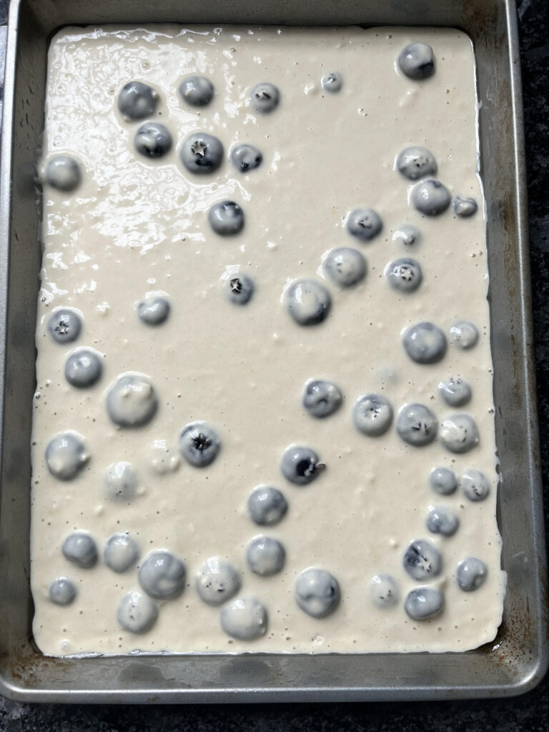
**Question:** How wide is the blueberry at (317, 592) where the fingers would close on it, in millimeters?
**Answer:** 22 mm

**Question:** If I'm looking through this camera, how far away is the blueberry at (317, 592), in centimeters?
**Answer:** 49.0 cm

